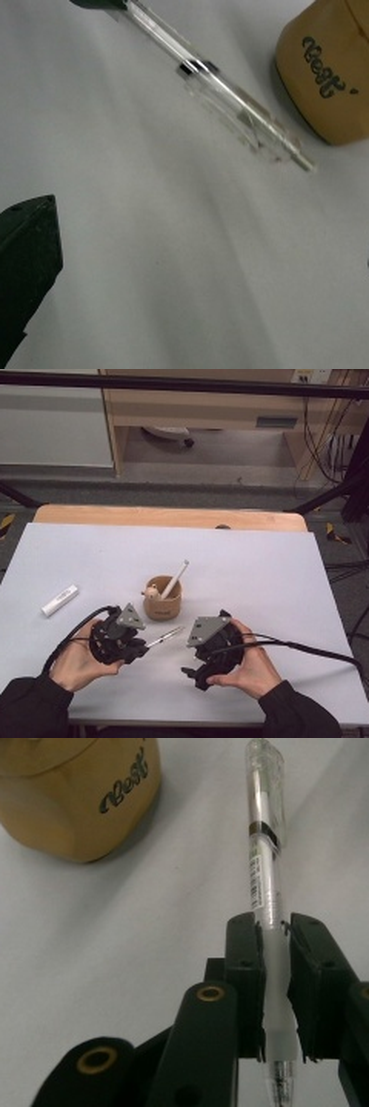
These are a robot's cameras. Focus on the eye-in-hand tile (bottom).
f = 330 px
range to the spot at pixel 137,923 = 6.6 inches
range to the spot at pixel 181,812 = 7.2 inches
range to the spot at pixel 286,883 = 6.5 inches
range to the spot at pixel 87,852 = 6.5 inches
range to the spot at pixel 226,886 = 6.6 inches
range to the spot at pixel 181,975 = 6.3 inches
